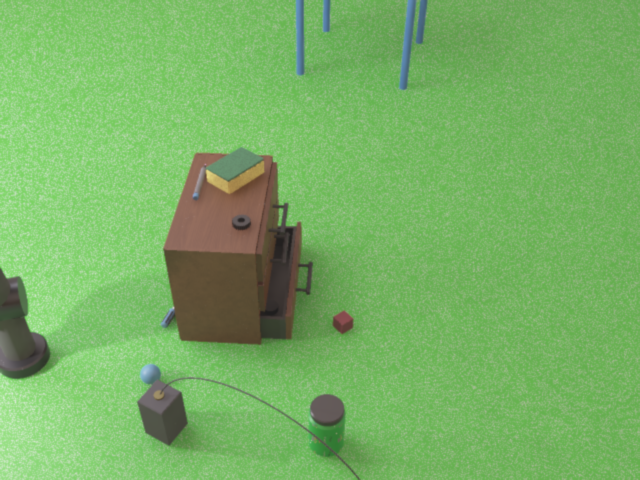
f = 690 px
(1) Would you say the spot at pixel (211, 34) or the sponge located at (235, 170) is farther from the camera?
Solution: The spot at pixel (211, 34)
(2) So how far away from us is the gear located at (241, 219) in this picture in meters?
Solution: Approx. 1.43 meters
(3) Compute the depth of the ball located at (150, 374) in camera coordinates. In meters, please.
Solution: Approx. 1.43 meters
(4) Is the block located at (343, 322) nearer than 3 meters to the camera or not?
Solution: Yes
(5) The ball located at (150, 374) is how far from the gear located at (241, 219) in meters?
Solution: Approx. 0.38 meters
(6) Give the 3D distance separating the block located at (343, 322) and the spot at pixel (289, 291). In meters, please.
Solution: Approx. 0.14 meters
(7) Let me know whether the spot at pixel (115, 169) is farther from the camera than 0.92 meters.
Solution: Yes
